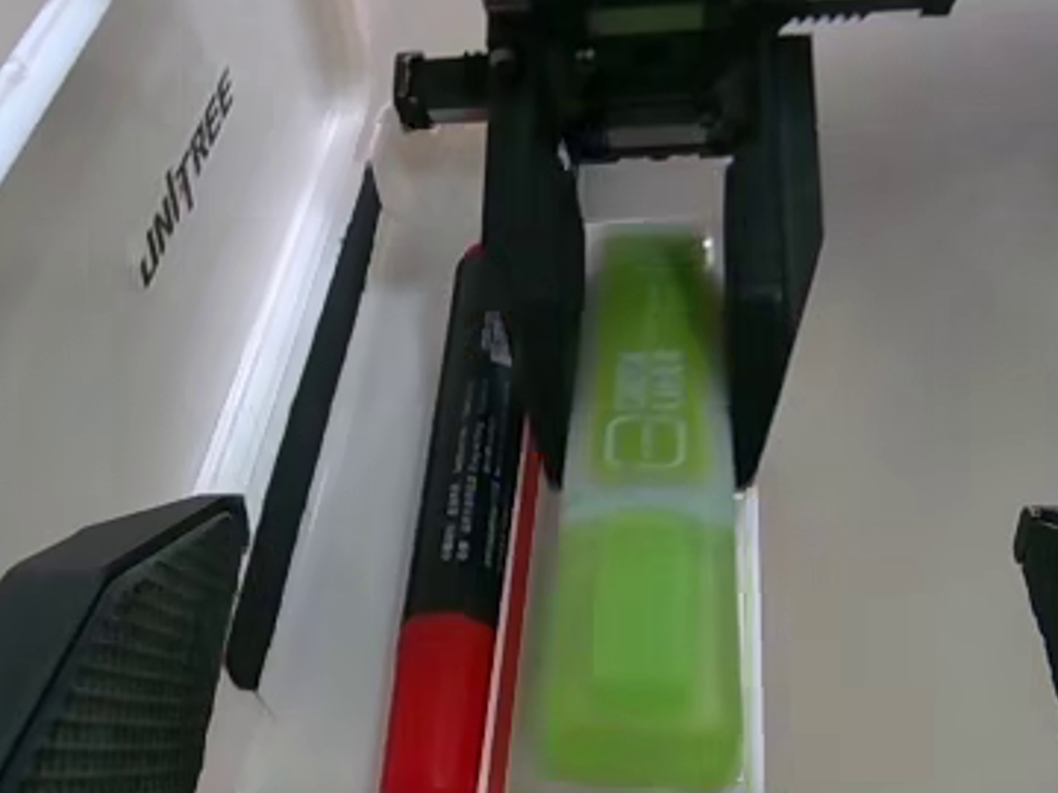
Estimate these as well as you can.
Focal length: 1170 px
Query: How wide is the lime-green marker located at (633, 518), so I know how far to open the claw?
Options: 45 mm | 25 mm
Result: 25 mm
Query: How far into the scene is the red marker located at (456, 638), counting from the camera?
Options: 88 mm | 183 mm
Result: 183 mm
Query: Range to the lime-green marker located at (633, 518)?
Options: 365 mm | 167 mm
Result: 167 mm
